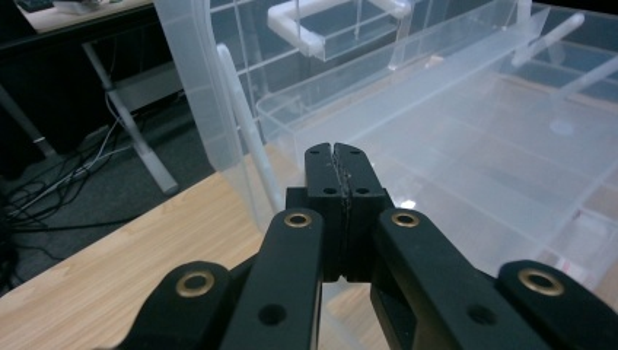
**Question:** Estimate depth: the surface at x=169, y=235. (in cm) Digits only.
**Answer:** 38.0

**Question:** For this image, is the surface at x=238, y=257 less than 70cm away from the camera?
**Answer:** Yes.

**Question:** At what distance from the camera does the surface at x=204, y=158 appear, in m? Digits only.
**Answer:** 1.580

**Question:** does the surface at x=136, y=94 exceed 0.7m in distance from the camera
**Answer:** Yes.

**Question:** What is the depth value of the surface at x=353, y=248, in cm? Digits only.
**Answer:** 8.8

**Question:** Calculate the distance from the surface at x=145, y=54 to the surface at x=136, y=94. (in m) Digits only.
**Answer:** 0.333

